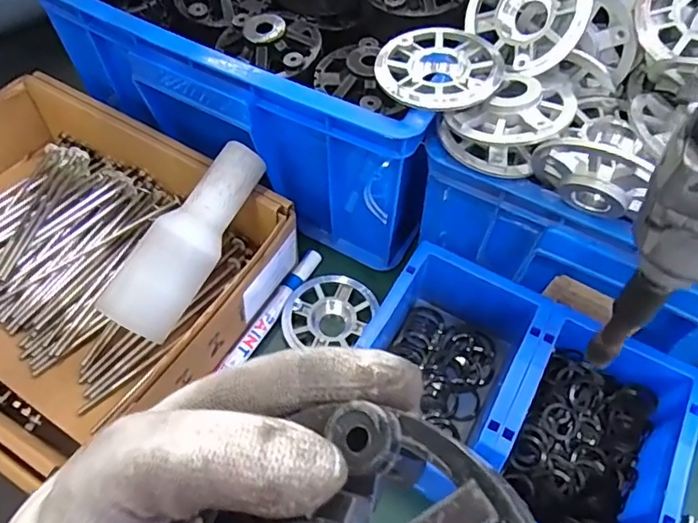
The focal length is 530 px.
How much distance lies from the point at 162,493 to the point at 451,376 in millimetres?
348

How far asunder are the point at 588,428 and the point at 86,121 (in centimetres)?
47.7

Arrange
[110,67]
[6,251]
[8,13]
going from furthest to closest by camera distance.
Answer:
[8,13] → [110,67] → [6,251]

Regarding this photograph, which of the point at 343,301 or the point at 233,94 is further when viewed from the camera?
the point at 343,301

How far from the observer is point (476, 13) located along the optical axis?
36.5 cm

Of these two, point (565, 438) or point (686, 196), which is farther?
point (565, 438)

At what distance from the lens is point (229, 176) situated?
1.245 feet

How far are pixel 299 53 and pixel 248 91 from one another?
4.8cm

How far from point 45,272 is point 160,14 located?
232 millimetres

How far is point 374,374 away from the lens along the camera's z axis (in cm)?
11.9

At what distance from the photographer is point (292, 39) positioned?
1.279 feet

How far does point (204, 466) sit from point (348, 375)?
0.124 feet

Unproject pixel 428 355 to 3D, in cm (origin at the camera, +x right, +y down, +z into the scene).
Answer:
(6.4, 7.5, 42.7)

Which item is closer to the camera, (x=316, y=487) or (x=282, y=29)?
(x=316, y=487)

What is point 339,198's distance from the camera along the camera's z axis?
1.552 ft

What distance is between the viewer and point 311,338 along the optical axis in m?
0.431

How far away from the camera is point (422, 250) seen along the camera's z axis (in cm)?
40.0

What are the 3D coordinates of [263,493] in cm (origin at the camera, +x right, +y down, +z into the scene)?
(-1.5, 4.0, 9.3)

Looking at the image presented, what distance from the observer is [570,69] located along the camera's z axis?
1.165 feet

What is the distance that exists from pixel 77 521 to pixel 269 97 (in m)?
0.320

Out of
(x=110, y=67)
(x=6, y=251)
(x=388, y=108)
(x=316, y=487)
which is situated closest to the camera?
(x=316, y=487)

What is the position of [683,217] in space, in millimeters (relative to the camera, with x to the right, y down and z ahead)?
(99, -13, 158)

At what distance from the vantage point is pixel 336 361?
12.2 cm
